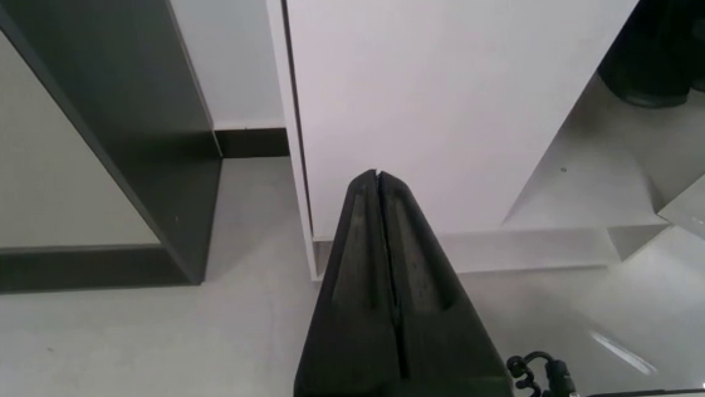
### Answer this for the image: the surface at 312,101 closer to the camera than the surface at 620,156?
Yes

### Answer this for the image: the surface at 557,23 closer to the camera than the surface at 662,130?
Yes

### Answer this for the image: the surface at 660,83 closer to the camera than the surface at 229,49?
Yes

### The surface at 312,101 is how far from the surface at 660,83?
28.4 centimetres

### Camera-to-surface at 165,308 range?
54.0 centimetres

### how far between the surface at 620,156 and the surface at 557,23
34.7 centimetres

